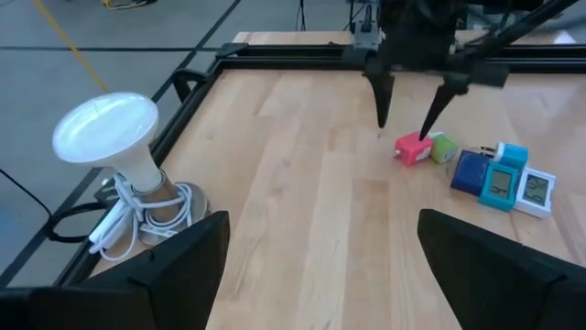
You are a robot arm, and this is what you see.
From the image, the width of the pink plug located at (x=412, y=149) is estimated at 2 inches.
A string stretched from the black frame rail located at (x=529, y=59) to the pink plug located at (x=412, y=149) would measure 14 inches.
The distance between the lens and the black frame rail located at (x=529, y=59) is 21 inches.
